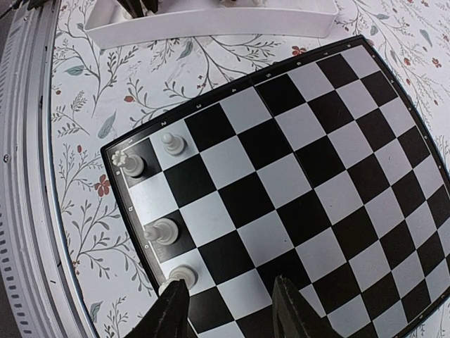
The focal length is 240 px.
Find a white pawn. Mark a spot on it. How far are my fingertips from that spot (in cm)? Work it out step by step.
Where the fingertips would meet: pixel (229, 290), depth ≈ 9.3 cm
White pawn: pixel (174, 142), depth ≈ 17.1 cm
Ahead = object depth − fingertip depth = 17.1 − 9.3 = 7.8 cm
Right of the fingertips ≈ -3.9 cm
Down from the fingertips ≈ -7.0 cm
Distance = √(ahead² + right² + down²) = √(7.8² + (-3.9)² + (-7.0)²) = 11.2 cm
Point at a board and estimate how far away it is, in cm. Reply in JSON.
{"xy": [308, 179], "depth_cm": 17.2}
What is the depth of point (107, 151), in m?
0.189
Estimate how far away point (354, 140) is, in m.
0.176
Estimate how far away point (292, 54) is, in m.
0.214
